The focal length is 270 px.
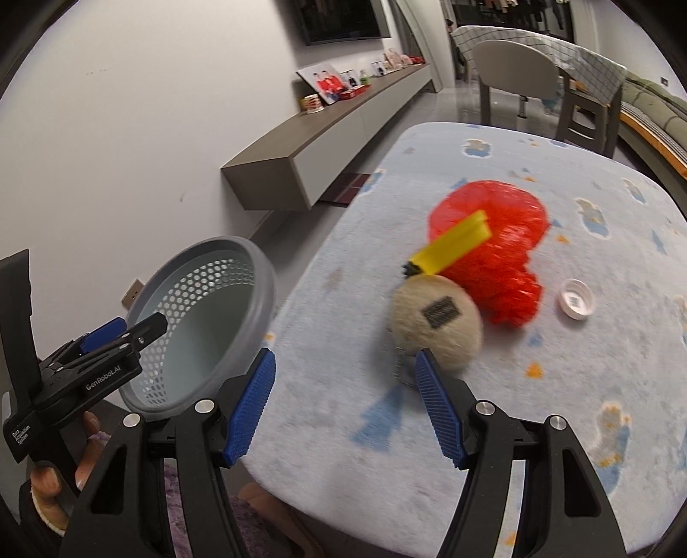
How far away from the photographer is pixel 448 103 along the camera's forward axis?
2.049 metres

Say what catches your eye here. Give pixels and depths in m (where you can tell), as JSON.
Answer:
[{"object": "basket", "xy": [257, 275], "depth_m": 0.272}, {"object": "beige fuzzy ball", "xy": [435, 318], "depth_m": 0.165}, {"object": "yellow ring", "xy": [452, 244]}, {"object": "white cap", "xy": [575, 298]}, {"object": "blue cloth-covered table", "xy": [603, 171]}, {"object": "red mesh bag", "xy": [494, 227]}]

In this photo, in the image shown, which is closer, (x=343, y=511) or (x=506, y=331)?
(x=343, y=511)

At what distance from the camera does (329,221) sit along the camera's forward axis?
108.3cm

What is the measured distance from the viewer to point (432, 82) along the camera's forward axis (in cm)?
229.0

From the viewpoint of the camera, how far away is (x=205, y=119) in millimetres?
704

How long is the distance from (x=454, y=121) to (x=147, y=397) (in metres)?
2.261

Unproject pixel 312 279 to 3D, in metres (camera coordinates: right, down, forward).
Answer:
(-0.032, 0.000, 0.277)

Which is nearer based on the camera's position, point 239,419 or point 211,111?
point 239,419

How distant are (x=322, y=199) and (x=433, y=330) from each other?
3.643ft

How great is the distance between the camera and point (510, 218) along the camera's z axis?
187mm

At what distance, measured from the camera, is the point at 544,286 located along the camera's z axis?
0.665ft

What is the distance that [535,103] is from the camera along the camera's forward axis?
6.526 ft

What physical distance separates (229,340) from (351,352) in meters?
0.349

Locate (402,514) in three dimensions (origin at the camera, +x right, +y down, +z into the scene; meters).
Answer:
(0.039, 0.156, 0.122)

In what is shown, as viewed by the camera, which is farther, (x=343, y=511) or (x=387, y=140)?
(x=387, y=140)

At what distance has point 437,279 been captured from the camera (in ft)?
0.606

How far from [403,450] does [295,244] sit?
958 millimetres
